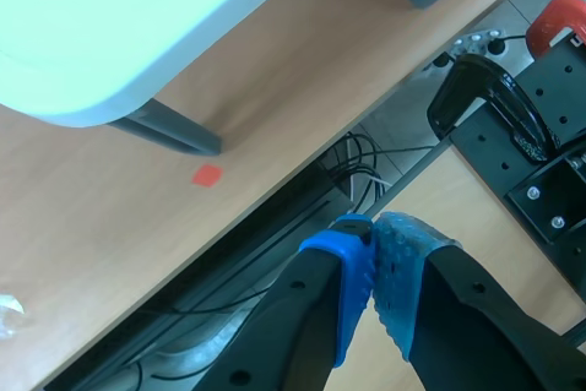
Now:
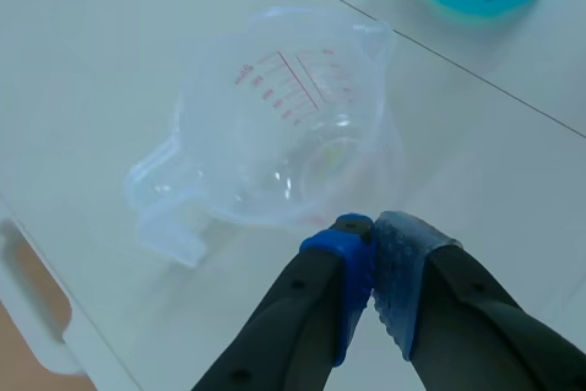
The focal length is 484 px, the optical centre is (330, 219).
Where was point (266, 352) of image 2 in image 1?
on the gripper
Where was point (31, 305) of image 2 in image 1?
out of view
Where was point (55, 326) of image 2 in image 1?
out of view
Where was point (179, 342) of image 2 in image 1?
out of view
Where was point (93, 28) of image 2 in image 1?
out of view
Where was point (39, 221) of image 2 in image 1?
out of view
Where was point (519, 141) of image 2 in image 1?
out of view
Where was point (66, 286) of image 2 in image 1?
out of view
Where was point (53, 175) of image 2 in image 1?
out of view
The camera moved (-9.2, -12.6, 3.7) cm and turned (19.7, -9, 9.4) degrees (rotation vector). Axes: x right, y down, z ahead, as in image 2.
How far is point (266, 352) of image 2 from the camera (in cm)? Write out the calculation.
Match in image 1: it moves with the camera, so can't triangulate
Depth ≈ 7.4 cm
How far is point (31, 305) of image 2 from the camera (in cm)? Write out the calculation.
Match in image 1: out of view, so can't triangulate
Depth ≈ 32.0 cm
